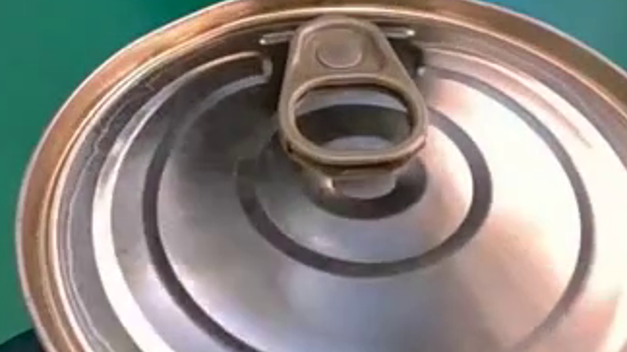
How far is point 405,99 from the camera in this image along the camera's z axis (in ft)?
0.28

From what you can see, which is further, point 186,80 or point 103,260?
point 186,80

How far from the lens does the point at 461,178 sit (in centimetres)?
8.0

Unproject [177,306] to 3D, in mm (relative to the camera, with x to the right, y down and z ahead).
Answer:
(-15, 15, 69)

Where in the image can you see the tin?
(374, 231)

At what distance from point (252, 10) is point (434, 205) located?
0.148 ft

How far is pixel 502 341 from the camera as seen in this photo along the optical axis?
0.217ft

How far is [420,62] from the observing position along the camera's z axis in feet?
0.32

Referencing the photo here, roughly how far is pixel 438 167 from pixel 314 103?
0.02 metres

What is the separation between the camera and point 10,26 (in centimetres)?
17.9

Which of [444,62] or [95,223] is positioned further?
[444,62]

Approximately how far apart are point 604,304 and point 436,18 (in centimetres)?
5.1

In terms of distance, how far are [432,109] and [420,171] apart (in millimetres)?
12

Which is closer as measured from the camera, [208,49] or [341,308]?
[341,308]

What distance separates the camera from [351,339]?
67 mm

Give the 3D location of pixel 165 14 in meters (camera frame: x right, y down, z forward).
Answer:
(-0.043, -0.047, 0.184)

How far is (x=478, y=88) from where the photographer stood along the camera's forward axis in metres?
0.09

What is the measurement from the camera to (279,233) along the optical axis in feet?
0.24
